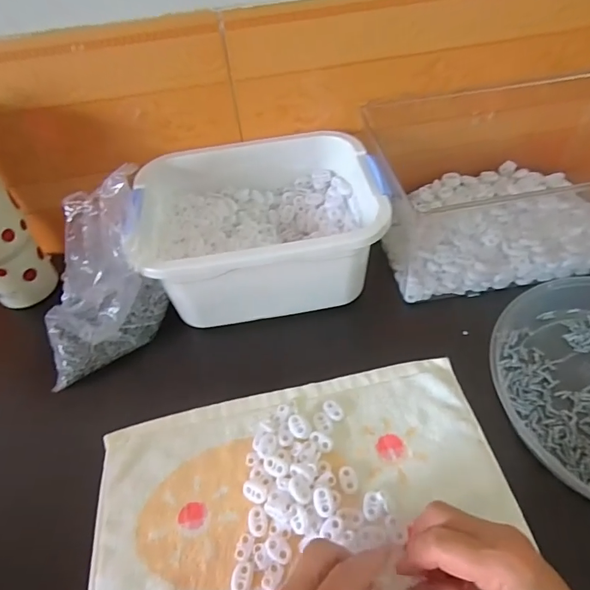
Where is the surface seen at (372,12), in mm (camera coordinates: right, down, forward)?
(79, -286, 439)

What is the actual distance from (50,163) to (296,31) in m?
0.325

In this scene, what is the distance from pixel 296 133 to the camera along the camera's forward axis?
51.7 centimetres

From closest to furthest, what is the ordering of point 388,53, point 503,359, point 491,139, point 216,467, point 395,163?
point 216,467 → point 503,359 → point 388,53 → point 491,139 → point 395,163

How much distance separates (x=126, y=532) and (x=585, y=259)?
0.529 metres

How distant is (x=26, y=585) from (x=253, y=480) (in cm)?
39.7

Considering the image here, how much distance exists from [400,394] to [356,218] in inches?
7.45

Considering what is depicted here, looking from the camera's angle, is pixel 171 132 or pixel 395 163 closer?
pixel 171 132

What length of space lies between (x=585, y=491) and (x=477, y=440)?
3.22 inches

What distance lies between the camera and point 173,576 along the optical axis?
1.084ft

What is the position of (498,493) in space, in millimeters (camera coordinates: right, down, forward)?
(164, 160, 348)

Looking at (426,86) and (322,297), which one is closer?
(322,297)

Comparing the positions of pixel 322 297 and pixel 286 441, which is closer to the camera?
pixel 286 441

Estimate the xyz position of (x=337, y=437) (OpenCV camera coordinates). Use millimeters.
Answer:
(38, 127, 387)

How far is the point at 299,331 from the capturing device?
0.493 meters

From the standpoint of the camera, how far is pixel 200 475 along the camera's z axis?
0.378m

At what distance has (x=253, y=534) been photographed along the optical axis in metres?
0.342

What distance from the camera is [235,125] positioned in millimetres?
499

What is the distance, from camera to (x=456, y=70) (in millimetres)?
496

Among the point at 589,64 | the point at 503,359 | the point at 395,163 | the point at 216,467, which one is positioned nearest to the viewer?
the point at 216,467

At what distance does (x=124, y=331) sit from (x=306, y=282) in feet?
0.668

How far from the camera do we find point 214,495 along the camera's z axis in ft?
1.195

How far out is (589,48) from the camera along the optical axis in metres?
0.513
